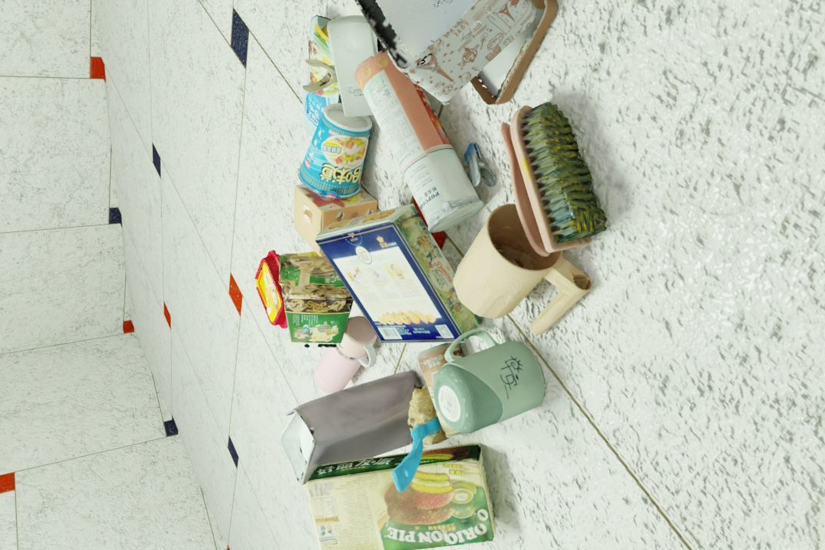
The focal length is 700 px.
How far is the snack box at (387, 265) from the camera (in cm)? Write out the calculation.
Edges: (364, 216), (441, 341)
Physical size across the view ≈ 19.0 cm
Size in pixels = √((441 − 364)² + (341 − 216)²) = 147 px
Depth = focal length × physical size / size in pixels = 700 × 19.0 / 147 = 90.5 cm
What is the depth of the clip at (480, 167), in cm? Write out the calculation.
Edges: (469, 143), (493, 186)
Physical size across the view ≈ 5.6 cm
Size in pixels = √((493 − 469)² + (186 − 143)²) = 49 px
Depth = focal length × physical size / size in pixels = 700 × 5.6 / 49 = 80.0 cm
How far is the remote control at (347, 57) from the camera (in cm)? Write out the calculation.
Edges: (349, 15), (362, 116)
Physical size across the view ≈ 13.2 cm
Size in pixels = √((362 − 349)² + (116 − 15)²) = 102 px
Depth = focal length × physical size / size in pixels = 700 × 13.2 / 102 = 90.6 cm
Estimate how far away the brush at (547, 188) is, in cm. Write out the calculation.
Edges: (522, 106), (573, 247)
Physical size across the view ≈ 14.5 cm
Size in pixels = √((573 − 522)² + (247 − 106)²) = 150 px
Depth = focal length × physical size / size in pixels = 700 × 14.5 / 150 = 67.7 cm
